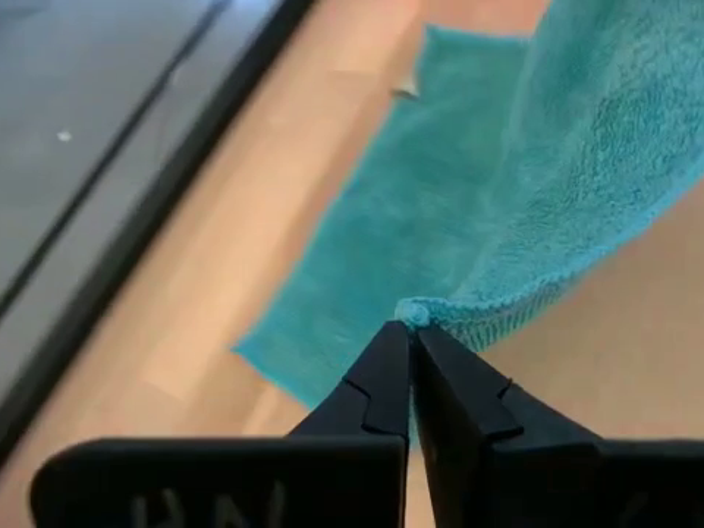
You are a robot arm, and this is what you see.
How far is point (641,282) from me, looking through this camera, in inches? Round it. It's roughly 11 inches from the lens.
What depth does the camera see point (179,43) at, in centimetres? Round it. I'd estimate 195 centimetres.
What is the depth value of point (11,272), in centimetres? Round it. It's roughly 164 centimetres from the lens.
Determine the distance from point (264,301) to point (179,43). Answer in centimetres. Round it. Roughly 198 centimetres.
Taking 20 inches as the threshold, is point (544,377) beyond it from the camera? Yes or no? No
